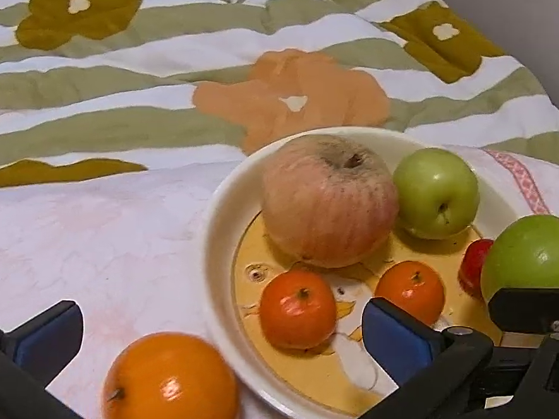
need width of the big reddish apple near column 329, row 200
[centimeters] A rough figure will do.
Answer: Just about 7 cm.
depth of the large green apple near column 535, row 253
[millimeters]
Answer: It's 160 mm away.
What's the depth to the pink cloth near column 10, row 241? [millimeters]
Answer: Somewhere near 281 mm.
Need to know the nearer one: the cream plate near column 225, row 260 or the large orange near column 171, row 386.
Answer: The large orange sits closer.
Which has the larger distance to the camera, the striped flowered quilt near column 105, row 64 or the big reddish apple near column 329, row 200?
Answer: It's the striped flowered quilt.
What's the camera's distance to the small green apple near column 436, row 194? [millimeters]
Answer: Its depth is about 240 mm.
